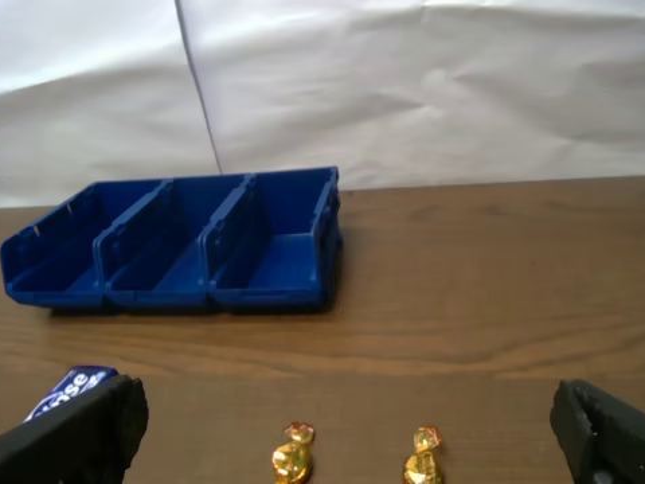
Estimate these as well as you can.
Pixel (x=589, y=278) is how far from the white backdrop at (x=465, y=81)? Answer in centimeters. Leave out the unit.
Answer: 27.2
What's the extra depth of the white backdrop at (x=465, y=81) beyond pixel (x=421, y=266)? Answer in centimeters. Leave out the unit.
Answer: 8.2
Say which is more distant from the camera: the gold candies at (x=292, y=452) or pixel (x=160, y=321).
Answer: pixel (x=160, y=321)
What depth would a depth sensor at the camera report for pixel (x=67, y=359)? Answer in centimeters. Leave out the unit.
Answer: 39.0
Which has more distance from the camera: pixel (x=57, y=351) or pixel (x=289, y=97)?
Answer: pixel (x=289, y=97)
